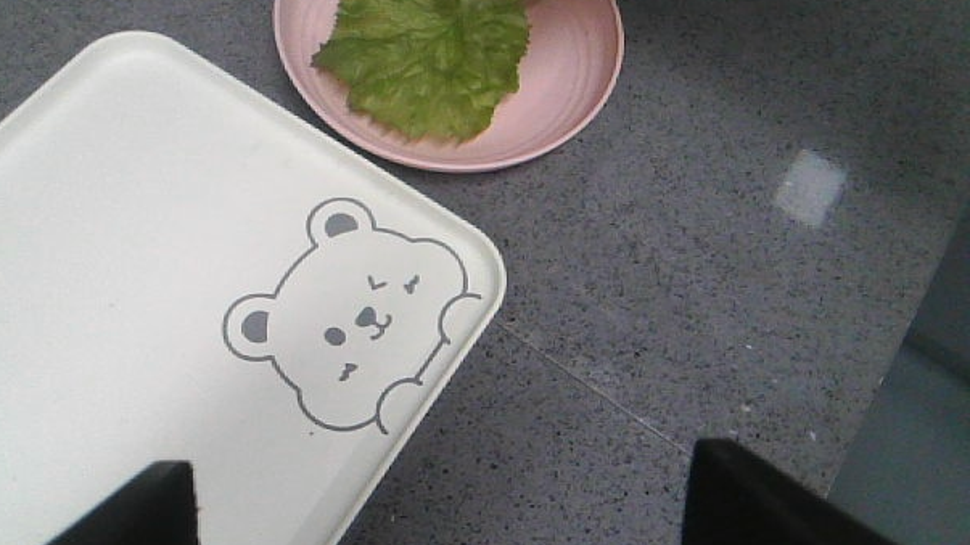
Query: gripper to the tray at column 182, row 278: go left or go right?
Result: I'd say left.
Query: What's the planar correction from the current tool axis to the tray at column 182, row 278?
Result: In the end effector's frame, pointing the fingers straight at the tray at column 182, row 278 calls for a shift of 0.122 metres to the left and 0.064 metres down.
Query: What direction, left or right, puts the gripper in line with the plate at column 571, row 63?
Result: I'd say right.
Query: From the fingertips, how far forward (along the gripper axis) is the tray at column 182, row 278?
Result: Approximately 0.278 metres.
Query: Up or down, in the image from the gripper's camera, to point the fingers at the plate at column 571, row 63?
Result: Shift up, then it points at the plate at column 571, row 63.
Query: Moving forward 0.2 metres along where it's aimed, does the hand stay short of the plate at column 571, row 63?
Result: Yes.
